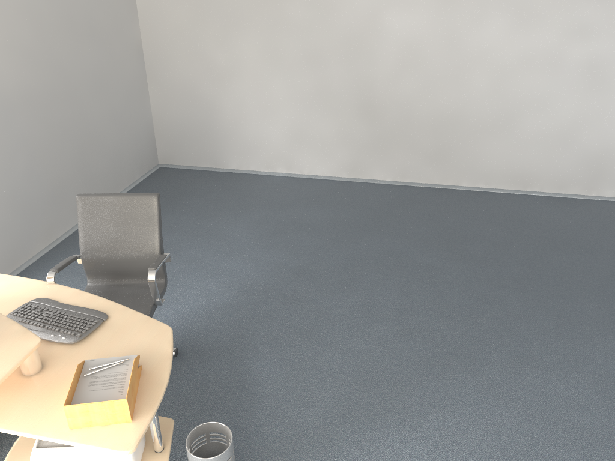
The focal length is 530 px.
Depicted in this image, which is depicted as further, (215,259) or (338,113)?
(338,113)

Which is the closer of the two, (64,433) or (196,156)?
(64,433)

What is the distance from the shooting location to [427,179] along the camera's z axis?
5.96 meters

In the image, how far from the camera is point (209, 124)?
6233 mm

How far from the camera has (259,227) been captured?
509 cm

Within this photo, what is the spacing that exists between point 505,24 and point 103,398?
15.9 feet

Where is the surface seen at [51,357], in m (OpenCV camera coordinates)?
(-1.12, 0.56, 2.34)

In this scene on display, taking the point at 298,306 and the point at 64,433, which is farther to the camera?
the point at 298,306

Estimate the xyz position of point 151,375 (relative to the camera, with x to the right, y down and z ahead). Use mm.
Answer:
(-655, 609, 2238)

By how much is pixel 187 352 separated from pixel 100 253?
851 millimetres

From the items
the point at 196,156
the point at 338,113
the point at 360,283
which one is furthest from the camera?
the point at 196,156

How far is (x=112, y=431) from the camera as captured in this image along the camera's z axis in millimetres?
1972

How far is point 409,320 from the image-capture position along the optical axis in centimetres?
378

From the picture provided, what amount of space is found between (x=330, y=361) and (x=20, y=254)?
9.15ft

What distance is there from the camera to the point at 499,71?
5.31 meters

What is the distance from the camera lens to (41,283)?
2.88 m

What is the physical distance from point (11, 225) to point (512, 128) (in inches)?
189

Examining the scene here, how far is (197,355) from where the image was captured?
136 inches

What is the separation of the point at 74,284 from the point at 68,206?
1.06 m

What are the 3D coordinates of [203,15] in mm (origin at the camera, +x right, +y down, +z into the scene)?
(-1113, -2299, 5687)

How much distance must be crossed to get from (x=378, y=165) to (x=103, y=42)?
3.12 metres

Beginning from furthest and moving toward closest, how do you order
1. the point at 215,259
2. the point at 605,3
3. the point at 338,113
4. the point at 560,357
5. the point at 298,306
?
the point at 338,113 → the point at 605,3 → the point at 215,259 → the point at 298,306 → the point at 560,357

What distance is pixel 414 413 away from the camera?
9.86 feet
